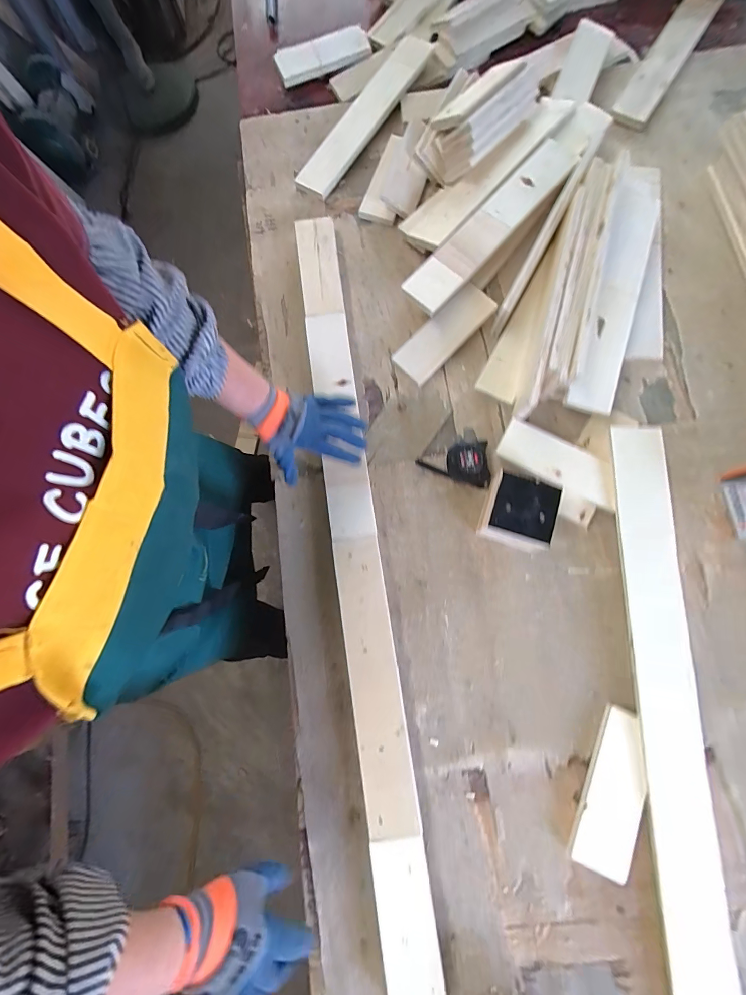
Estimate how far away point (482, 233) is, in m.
0.60
